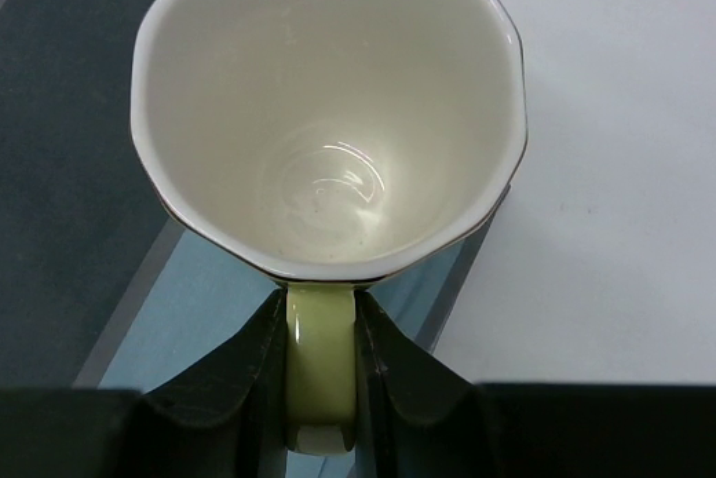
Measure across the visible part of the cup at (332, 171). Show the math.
Actual span ≈ 7.4 cm
Edges: (205, 237), (522, 73)
Span in the image = sqrt((522 - 205)^2 + (237 - 73)^2) = 357 px
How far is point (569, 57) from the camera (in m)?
0.258
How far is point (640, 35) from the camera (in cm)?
26.3
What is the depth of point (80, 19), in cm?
23.1
